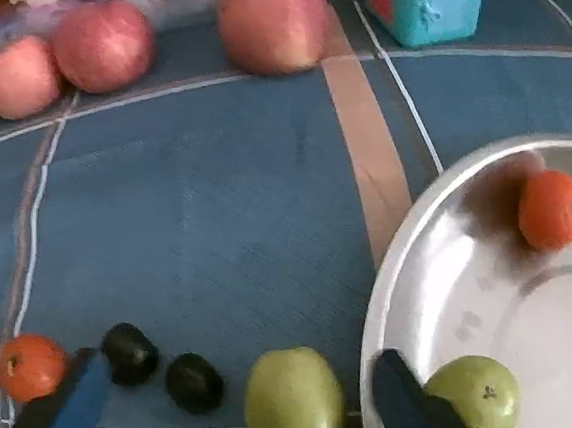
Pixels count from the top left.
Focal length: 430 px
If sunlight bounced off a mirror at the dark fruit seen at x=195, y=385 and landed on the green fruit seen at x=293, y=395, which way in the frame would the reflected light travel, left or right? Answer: Right.
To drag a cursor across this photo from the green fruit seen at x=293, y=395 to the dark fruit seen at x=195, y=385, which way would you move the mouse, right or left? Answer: Left.
